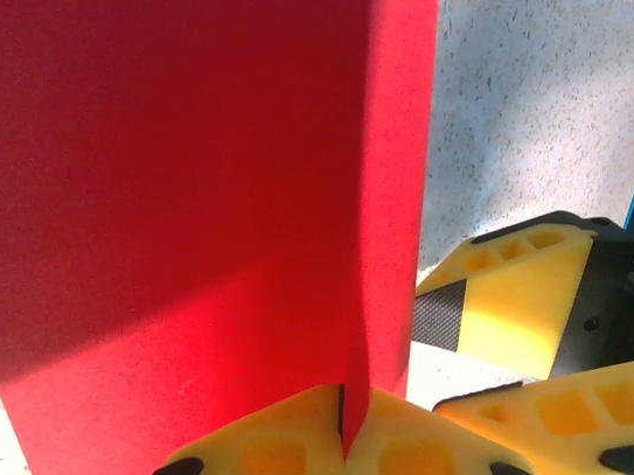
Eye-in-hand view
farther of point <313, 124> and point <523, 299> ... Point <523, 299>.
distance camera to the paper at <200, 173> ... 3.9 inches.
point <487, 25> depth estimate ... 6.5 inches.
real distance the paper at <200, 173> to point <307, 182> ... 1.1 inches.
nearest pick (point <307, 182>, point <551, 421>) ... Point <551, 421>.
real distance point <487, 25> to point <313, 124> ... 3.9 inches.
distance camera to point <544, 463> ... 3.3 inches.
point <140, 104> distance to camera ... 3.4 inches.
